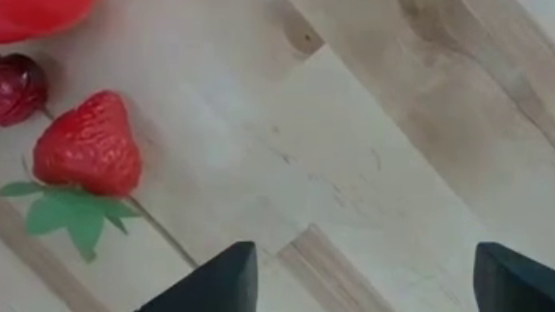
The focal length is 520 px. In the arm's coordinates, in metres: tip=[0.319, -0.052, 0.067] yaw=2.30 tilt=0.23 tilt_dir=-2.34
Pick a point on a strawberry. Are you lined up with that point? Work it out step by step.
Strawberry: at (83, 144)
Going straight down, the gripper lands at: (364, 200)
Error right in the picture ≈ -0.085 m
Error up in the picture ≈ 0.021 m
Picture right, in the arm's axes = (cos(yaw), sin(yaw)) = (cos(2.30), sin(2.30)) = (-0.666, 0.746)
Picture up, in the arm's axes = (-sin(yaw), cos(yaw)) = (-0.746, -0.666)
Move = error right * picture right + error up * picture up = -0.085 * (-0.666, 0.746) + 0.021 * (-0.746, -0.666) = (0.041, -0.077) m
New position = tip + move = (0.319, -0.052) + (0.041, -0.077) = (0.360, -0.129) m
Length of the move = sqrt(0.041^2 + (-0.077)^2) = 0.087 m
Lined up (within 0.02 m)? 0.087 >= 0.02, so no
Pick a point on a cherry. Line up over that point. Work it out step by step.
Cherry: at (10, 88)
Going straight down, the gripper lands at: (364, 200)
Error right in the picture ≈ -0.111 m
Error up in the picture ≈ 0.038 m
Picture right, in the arm's axes = (cos(yaw), sin(yaw)) = (cos(2.30), sin(2.30)) = (-0.666, 0.746)
Picture up, in the arm's axes = (-sin(yaw), cos(yaw)) = (-0.746, -0.666)
Move = error right * picture right + error up * picture up = -0.111 * (-0.666, 0.746) + 0.038 * (-0.746, -0.666) = (0.046, -0.108) m
New position = tip + move = (0.319, -0.052) + (0.046, -0.108) = (0.365, -0.160) m
Length of the move = sqrt(0.046^2 + (-0.108)^2) = 0.117 m
Already lined up (within 0.02 m)? 0.117 >= 0.02, so no
